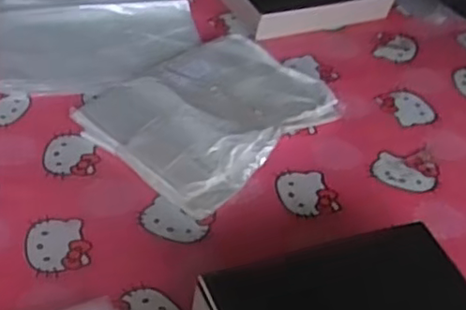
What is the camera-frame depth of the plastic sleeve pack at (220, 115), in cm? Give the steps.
Edges: (150, 187), (299, 71)
Actual size across the view: about 26.3 cm
Size in pixels = sqrt((299 - 150)^2 + (187 - 71)^2) = 189 px
Focal length: about 650 px
Depth = focal length * actual size / size in pixels = 650 * 26.3 / 189 = 90.4 cm
